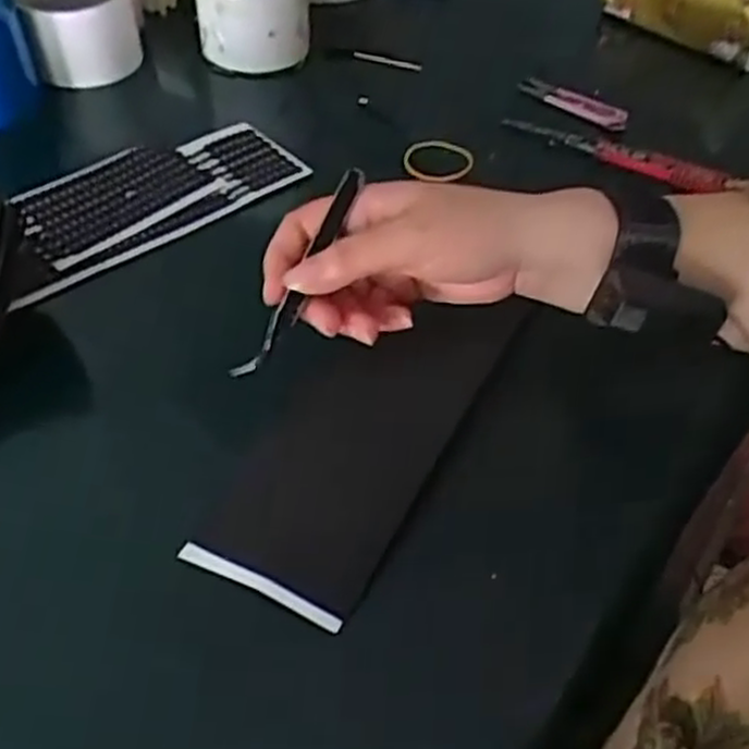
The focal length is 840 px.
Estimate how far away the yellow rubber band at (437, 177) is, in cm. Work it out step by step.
Edges: (402, 161), (474, 161)
True span parallel to the image plane ≈ 5.3 cm
Span in pixels = 474 - 402 = 72 px
Distance from the camera = focal length × true span / span in pixels = 840 × 5.3 / 72 = 61.8 cm
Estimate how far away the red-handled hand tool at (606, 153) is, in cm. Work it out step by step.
Edges: (502, 121), (724, 187)
True span parallel to the image plane ≈ 17.4 cm
Span in pixels = √((724 - 502)² + (187 - 121)²) = 232 px
Distance from the camera = focal length × true span / span in pixels = 840 × 17.4 / 232 = 63.0 cm
